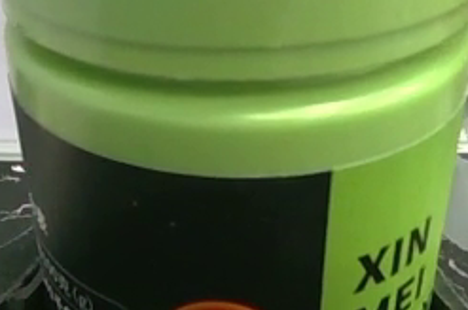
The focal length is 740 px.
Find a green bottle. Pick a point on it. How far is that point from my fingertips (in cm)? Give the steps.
Where the fingertips would meet: at (237, 204), depth ≈ 14.9 cm
Green bottle: at (209, 178), depth ≈ 6.3 cm
Ahead = object depth − fingertip depth = 6.3 − 14.9 = -8.6 cm
Right of the fingertips ≈ -0.1 cm
Down from the fingertips ≈ -1.3 cm
Distance = √(ahead² + right² + down²) = √((-8.6)² + (-0.1)² + (-1.3)²) = 8.7 cm
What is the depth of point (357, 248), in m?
0.071
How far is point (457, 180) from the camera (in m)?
0.784
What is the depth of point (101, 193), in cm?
6.8
